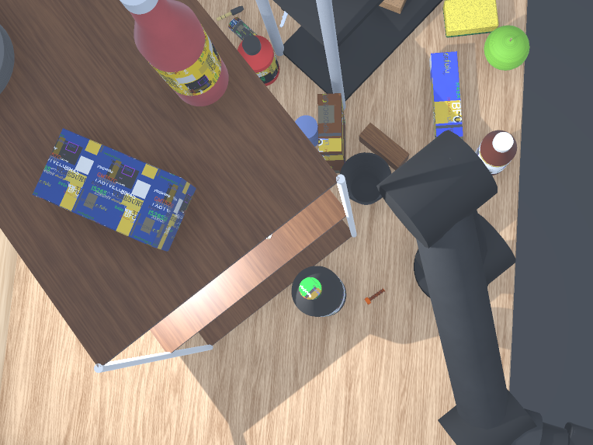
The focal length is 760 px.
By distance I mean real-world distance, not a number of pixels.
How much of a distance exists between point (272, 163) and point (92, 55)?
23.4 cm

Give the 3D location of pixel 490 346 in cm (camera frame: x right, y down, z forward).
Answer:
(26.1, 16.6, 101.3)

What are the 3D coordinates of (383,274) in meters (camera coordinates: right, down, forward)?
(0.151, 0.090, 1.310)

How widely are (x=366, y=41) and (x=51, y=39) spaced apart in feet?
2.160

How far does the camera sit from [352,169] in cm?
128.9

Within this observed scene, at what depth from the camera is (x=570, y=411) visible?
1.839m

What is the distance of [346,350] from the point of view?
1.301 meters

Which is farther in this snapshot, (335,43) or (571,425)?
(571,425)

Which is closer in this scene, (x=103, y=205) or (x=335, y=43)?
(x=103, y=205)

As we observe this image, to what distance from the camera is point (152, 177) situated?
74.3 centimetres

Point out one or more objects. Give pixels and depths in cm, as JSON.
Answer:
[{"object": "sponge", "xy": [470, 15], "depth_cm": 131.7}, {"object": "box", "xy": [331, 130], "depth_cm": 117.0}, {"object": "bottle", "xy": [497, 151], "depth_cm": 119.0}]

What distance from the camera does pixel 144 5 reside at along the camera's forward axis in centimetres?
58.9

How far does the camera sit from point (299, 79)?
4.489 feet

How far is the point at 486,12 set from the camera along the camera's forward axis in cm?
131.5

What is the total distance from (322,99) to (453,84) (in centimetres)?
26.5

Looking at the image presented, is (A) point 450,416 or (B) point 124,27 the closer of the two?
(B) point 124,27

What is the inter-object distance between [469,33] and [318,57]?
0.270 metres

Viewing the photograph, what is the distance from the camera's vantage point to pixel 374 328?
1.300 meters
